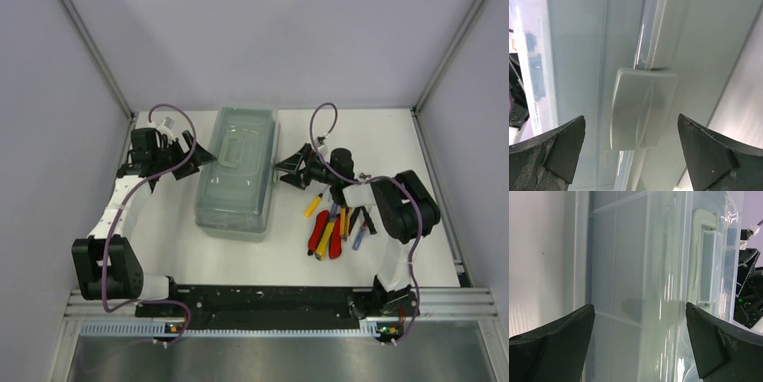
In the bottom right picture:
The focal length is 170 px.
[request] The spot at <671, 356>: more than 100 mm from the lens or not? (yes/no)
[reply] Yes
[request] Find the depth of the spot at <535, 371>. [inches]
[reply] Estimated at 2.7 in.
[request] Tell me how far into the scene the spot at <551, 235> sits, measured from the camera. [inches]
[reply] It's 10.2 in away.
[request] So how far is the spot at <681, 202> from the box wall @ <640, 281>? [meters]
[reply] My estimate is 0.073 m.
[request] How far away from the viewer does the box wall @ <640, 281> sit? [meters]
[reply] Depth: 0.136 m.
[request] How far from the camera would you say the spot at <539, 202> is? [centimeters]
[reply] That's 24.3 cm.
